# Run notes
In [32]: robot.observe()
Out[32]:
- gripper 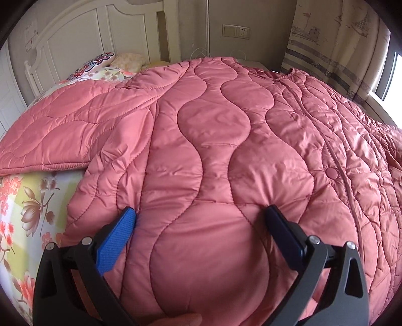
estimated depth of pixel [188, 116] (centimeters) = 16.0
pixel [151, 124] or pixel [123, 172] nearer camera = pixel [123, 172]
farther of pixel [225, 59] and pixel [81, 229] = pixel [225, 59]
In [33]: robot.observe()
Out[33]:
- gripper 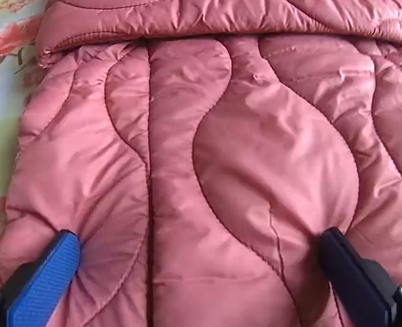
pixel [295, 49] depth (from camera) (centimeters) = 17.1
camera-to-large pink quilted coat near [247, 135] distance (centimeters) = 13.2
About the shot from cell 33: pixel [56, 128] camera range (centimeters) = 12.6
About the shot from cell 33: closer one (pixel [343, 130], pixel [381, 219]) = pixel [381, 219]
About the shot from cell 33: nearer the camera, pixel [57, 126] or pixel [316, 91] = pixel [57, 126]
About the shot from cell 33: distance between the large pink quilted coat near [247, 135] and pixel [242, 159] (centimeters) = 1.4
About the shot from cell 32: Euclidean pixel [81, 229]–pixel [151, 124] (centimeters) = 11.8
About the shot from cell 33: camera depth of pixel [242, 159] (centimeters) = 12.5
